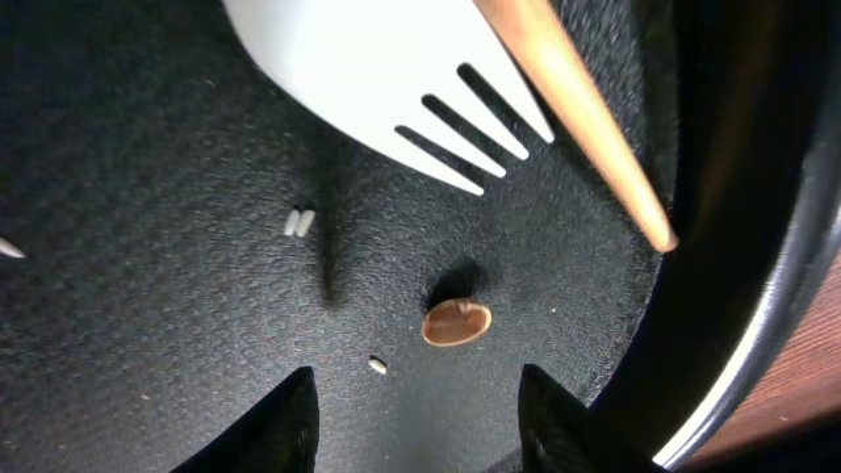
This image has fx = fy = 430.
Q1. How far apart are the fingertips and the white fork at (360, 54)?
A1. 2.7 in.

